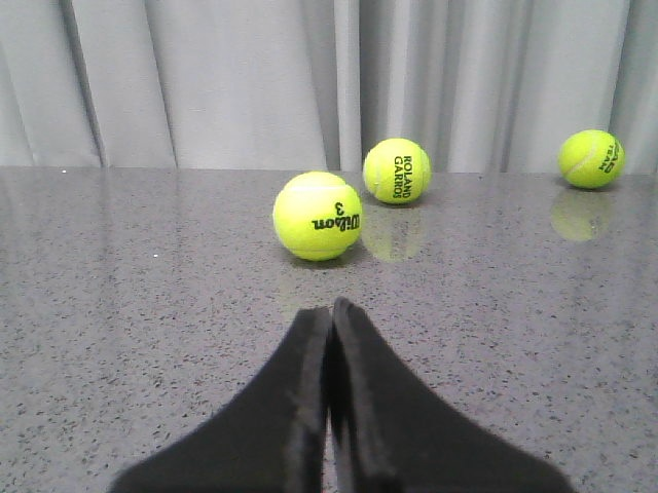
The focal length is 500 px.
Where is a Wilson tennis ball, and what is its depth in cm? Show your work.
Pixel: (316, 215)
Opposite edges: (272, 216), (361, 216)
Span in pixels = 361 - 272 = 89 px
True span ≈ 6.5 cm
Distance from the camera = focal length × true span / span in pixels = 500 × 6.5 / 89 = 36.5 cm
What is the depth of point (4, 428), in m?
0.23
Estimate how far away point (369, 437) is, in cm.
6.8
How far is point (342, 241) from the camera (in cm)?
36.9
